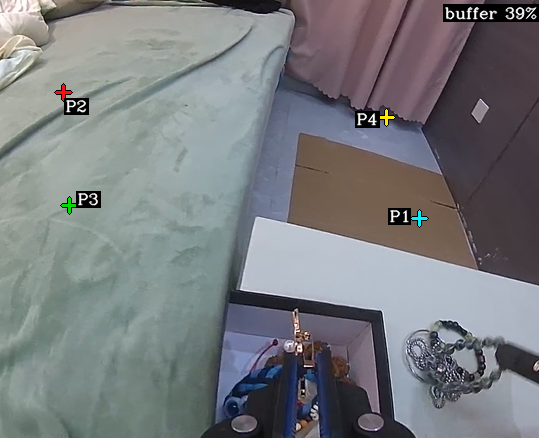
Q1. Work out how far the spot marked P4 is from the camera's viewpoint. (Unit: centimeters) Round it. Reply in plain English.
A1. 169cm from the camera.

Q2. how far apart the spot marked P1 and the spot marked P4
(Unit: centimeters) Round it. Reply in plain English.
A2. I'd say 82cm.

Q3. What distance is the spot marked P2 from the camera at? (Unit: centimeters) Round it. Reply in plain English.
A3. Depth: 49cm.

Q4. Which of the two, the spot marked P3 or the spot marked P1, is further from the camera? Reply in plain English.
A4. The spot marked P1 sits farther back.

